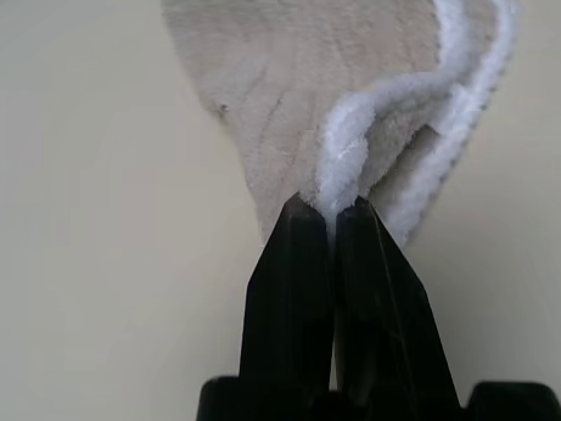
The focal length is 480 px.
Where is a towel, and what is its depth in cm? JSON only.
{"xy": [327, 28], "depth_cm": 20.6}
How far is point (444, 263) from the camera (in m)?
0.167
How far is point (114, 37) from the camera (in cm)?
30.0
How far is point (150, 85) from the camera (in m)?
0.267
